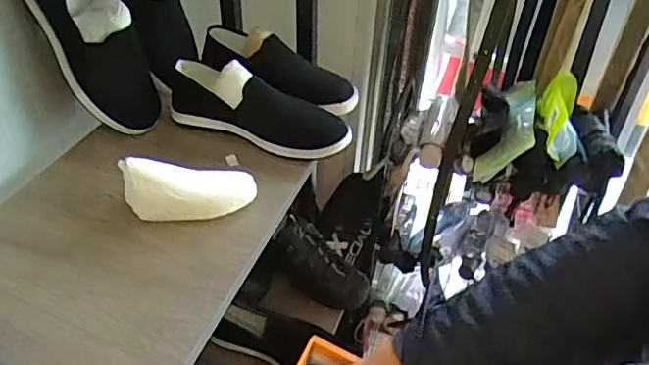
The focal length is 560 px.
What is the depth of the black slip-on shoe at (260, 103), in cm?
72.8
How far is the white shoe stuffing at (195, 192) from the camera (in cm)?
61.6
